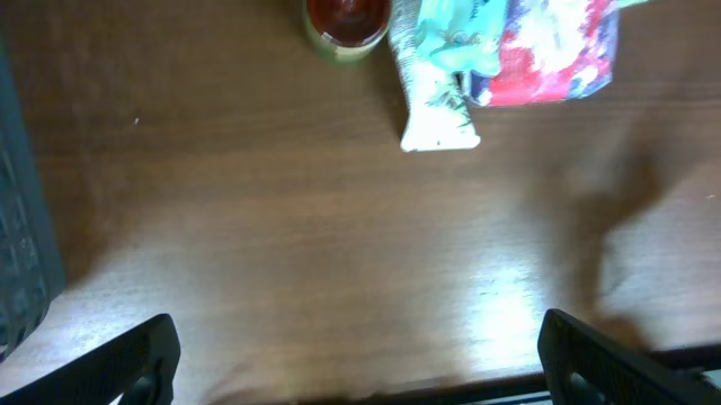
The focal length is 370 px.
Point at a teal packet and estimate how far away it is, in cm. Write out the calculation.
Position in the image: (462, 24)
Endpoints: (417, 30), (500, 38)
Span in pixels = √((500 - 417)² + (38 - 30)²) = 83 px
Actual span ≈ 6.5 cm
Depth = focal length × actual span / span in pixels = 370 × 6.5 / 83 = 29.0 cm
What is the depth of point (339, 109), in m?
0.359
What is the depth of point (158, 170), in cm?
35.5
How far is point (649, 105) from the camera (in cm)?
38.8
